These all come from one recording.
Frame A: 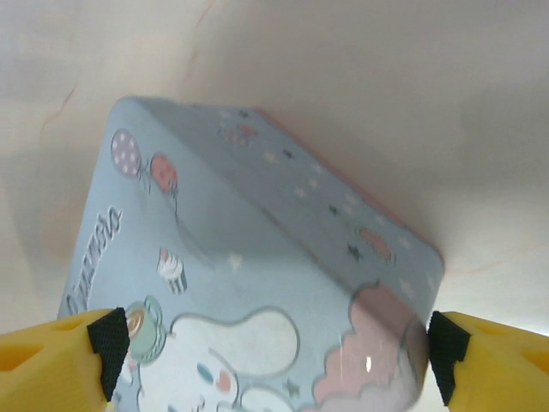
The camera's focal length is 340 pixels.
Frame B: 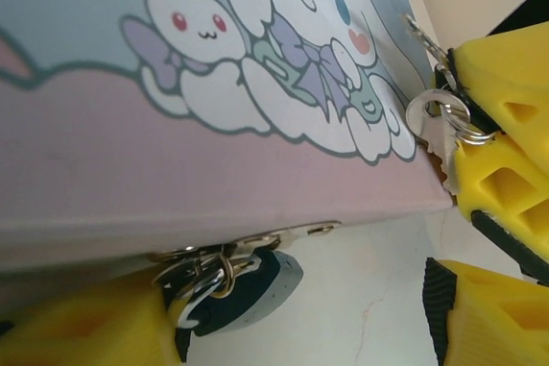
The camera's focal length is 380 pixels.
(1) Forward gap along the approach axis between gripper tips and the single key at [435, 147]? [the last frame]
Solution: Around 0.014 m to go.
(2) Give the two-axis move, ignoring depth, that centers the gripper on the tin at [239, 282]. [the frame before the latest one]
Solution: About 0.011 m to the left and 0.008 m up.
